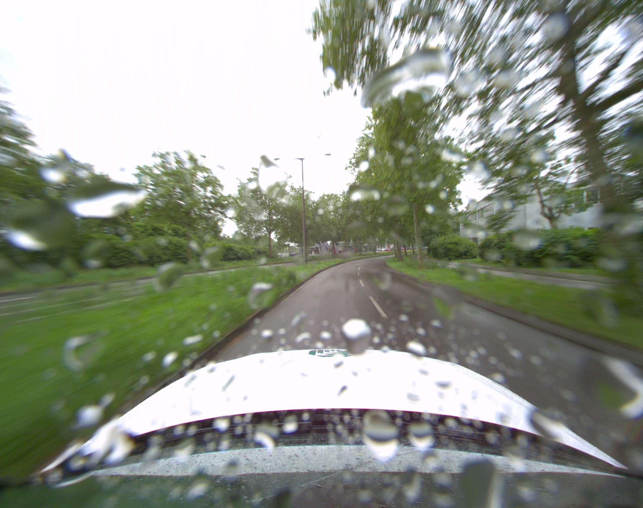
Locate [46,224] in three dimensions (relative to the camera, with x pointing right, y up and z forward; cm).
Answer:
(-1963, 207, 1886)

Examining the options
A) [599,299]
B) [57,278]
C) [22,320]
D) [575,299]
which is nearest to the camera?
[22,320]

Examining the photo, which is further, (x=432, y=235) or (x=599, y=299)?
(x=432, y=235)

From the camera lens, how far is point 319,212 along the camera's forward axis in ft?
169

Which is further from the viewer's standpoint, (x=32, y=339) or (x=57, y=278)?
(x=57, y=278)

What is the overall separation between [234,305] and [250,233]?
32.9m

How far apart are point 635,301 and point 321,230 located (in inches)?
2082

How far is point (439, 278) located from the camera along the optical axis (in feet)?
39.4

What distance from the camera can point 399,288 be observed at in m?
11.2

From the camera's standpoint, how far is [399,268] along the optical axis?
2144 centimetres

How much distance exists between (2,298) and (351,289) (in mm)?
14049

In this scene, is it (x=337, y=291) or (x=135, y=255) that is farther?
(x=135, y=255)

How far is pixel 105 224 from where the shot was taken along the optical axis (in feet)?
96.4

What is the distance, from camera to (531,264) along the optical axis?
1714cm

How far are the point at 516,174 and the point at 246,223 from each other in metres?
32.4

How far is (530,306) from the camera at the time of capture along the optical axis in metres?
6.14

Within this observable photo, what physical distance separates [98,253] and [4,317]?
2452cm

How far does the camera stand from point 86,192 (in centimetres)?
3463

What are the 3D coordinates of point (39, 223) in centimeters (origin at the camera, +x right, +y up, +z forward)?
(-1995, 216, 1874)

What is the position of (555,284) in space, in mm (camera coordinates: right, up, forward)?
(8222, -1075, 8955)

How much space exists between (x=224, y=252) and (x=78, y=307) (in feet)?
128

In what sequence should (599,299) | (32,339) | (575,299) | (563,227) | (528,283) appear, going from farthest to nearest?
(563,227) → (528,283) → (575,299) → (599,299) → (32,339)

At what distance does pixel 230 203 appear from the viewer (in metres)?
25.4
